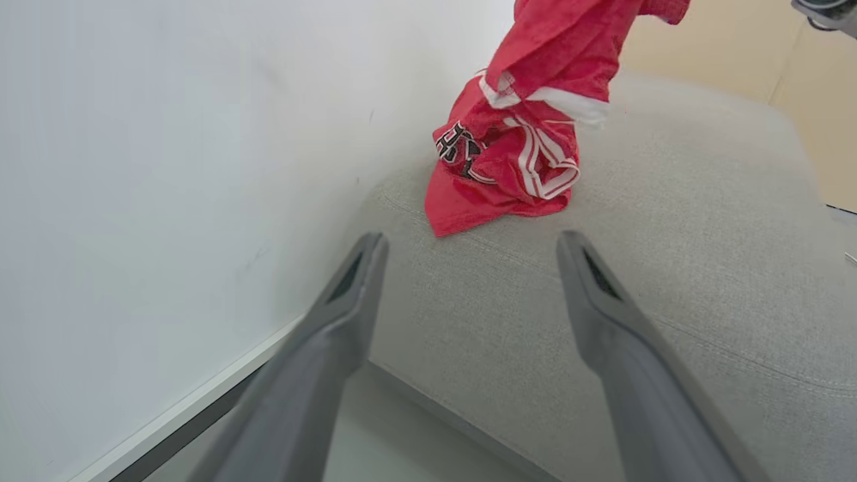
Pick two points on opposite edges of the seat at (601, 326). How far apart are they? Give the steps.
Physical size ≈ 51.6 cm
Opposite edges: (397, 385), (844, 258)
Size in pixels = √((844 - 397)² + (385 - 258)²) = 465 px
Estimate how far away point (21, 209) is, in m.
0.310
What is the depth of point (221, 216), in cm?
46.8
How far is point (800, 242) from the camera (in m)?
0.426
